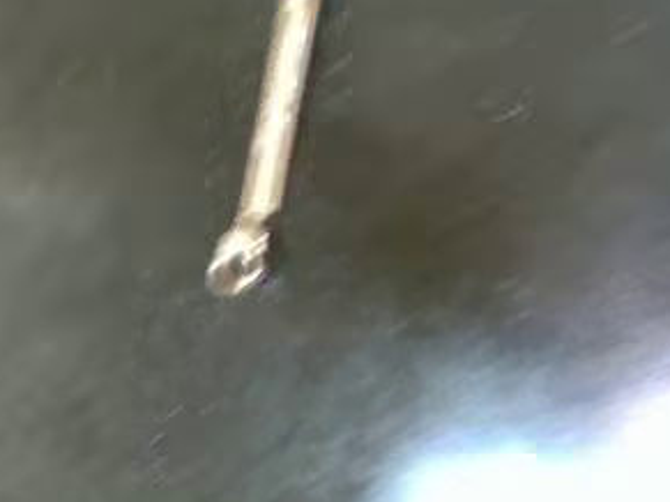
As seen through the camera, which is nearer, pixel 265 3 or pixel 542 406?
pixel 542 406

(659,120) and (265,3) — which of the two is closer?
(659,120)

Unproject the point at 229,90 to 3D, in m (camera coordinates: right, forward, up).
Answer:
(-0.047, 0.332, 0.070)

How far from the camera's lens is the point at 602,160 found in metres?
0.292

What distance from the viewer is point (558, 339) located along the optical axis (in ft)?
0.948

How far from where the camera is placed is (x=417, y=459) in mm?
297

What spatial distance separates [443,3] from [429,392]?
155mm

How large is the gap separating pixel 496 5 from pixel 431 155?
0.204 ft

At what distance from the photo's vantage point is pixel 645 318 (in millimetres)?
282

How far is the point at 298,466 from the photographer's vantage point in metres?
0.309

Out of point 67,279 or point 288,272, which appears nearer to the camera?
point 288,272

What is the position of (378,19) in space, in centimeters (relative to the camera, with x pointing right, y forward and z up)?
(1.7, 31.9, 9.4)

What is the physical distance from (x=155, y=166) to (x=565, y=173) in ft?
0.570

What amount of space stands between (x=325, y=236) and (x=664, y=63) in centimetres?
14.0

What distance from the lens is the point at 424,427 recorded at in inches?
11.73

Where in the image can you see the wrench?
[277, 97]

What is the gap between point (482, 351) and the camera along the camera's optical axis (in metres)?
0.295

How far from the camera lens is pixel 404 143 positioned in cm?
31.1
